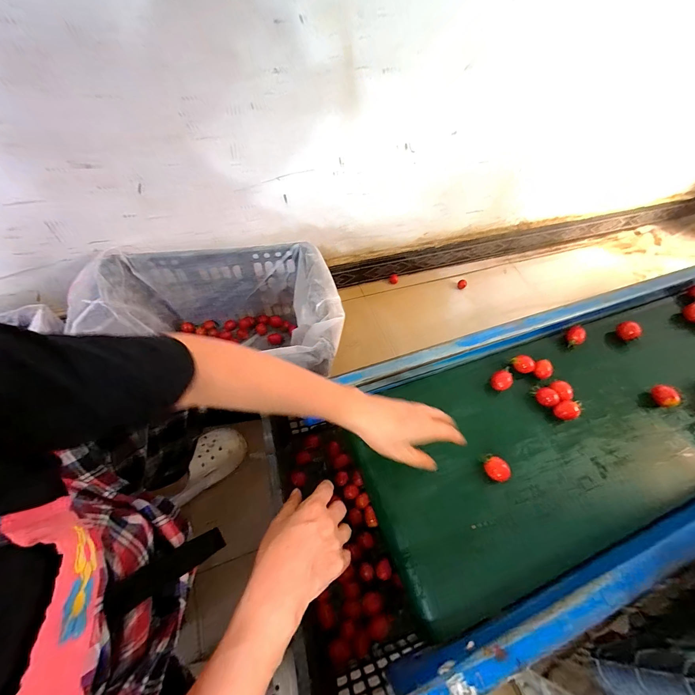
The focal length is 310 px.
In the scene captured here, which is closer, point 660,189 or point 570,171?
point 570,171

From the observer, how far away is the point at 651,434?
493mm

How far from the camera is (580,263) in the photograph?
1.15 meters

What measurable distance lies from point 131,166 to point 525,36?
864 mm

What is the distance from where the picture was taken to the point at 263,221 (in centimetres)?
75.9

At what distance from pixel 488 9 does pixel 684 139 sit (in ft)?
2.74

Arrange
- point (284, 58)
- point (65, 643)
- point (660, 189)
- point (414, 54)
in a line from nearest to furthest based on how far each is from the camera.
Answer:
point (65, 643) → point (284, 58) → point (414, 54) → point (660, 189)

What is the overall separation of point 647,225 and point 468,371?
1.35 meters

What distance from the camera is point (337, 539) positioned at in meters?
0.31

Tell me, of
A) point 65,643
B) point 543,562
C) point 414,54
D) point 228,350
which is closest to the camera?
point 65,643

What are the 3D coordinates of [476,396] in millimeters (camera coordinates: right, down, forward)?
(216, 82, 524)

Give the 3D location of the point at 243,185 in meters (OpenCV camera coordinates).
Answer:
(-0.225, -0.351, 0.675)

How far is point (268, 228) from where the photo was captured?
2.547ft

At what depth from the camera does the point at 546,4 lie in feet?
2.13

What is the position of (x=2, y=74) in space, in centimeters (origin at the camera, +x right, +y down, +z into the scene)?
(-45.3, -35.9, 40.9)

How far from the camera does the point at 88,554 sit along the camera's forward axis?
0.778 ft

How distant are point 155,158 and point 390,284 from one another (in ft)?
2.32

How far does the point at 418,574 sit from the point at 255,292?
68.8 cm

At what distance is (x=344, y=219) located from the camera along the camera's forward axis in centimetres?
84.5

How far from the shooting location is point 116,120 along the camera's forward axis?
508 mm

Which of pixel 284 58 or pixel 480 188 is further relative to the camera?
pixel 480 188

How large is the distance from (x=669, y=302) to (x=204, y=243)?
1027 millimetres

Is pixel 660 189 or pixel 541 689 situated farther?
pixel 660 189
